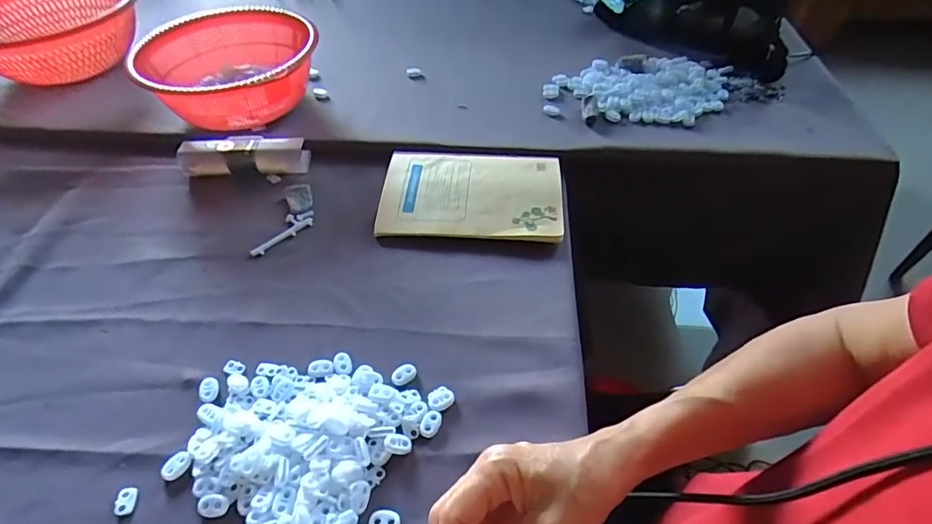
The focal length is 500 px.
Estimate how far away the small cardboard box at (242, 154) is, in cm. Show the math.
Opposite edges: (176, 158), (310, 155)
Actual size ≈ 17.0 cm
Size in pixels = √((310 − 176)² + (158 − 155)²) = 134 px
Distance = focal length × actual size ÷ size in pixels = 500 × 17.0 ÷ 134 = 63.4 cm
